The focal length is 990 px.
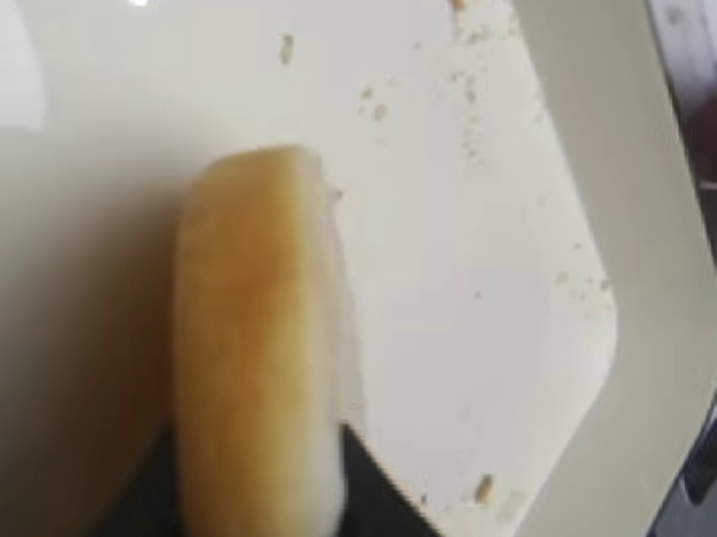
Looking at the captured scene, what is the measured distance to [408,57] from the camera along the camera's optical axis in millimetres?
189

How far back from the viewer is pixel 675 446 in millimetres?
253

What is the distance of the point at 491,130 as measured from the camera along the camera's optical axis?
0.212 meters

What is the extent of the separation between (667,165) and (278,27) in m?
0.107

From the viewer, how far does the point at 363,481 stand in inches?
3.94

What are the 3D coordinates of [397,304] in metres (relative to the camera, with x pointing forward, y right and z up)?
(0.196, 0.008, -0.007)

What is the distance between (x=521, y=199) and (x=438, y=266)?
0.104 feet

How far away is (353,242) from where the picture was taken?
0.184 m

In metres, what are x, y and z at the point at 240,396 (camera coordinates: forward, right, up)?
(0.094, -0.011, -0.012)

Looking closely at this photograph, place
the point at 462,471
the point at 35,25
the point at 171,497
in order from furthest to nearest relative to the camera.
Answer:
the point at 462,471
the point at 35,25
the point at 171,497

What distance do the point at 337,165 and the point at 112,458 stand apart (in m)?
0.065

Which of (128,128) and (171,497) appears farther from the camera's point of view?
(128,128)

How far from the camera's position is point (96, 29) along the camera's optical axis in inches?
5.36

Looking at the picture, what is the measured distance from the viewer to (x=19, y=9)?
127mm

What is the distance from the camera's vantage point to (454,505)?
0.221 m

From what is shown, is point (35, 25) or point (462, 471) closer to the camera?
point (35, 25)

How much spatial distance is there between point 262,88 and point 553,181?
0.310ft
